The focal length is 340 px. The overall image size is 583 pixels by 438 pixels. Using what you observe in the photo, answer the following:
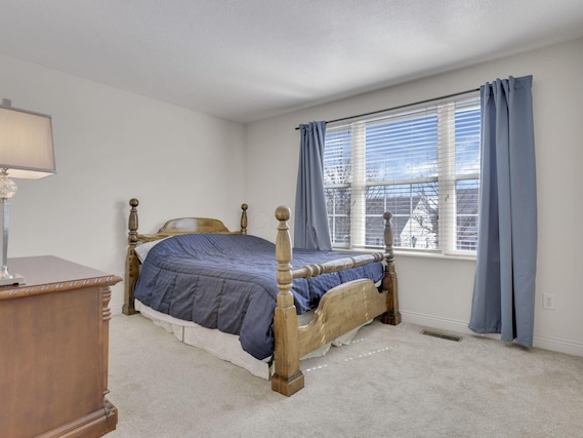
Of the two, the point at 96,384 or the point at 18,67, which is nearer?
the point at 96,384

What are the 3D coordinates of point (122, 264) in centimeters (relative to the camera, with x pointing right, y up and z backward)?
(-174, -46, -354)

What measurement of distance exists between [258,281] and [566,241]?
2.25 m

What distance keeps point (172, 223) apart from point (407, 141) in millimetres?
2635

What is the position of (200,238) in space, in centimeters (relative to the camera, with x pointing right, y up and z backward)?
(-97, -21, -366)

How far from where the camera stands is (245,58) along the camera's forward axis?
2815mm

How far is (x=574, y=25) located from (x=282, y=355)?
9.38ft

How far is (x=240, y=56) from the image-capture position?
2.78 metres

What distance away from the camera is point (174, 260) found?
9.90 feet

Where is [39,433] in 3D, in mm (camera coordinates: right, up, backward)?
(-946, -805, -1301)

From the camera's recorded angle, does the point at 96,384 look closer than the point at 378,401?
Yes

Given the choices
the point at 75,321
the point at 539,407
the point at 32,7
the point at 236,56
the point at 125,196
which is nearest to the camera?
the point at 75,321

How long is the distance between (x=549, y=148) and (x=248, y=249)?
9.27 feet

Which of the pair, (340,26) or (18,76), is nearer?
(340,26)

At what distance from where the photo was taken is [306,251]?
3488 millimetres

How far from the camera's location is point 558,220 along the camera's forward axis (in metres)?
2.47

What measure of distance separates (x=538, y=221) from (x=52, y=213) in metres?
4.00

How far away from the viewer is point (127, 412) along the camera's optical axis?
1.73 metres

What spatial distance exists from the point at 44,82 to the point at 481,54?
365 cm

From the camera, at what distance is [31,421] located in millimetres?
1281

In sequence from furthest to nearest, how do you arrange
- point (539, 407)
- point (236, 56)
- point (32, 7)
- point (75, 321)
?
point (236, 56) > point (32, 7) > point (539, 407) > point (75, 321)

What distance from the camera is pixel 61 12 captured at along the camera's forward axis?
2188 millimetres

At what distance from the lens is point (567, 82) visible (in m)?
2.46
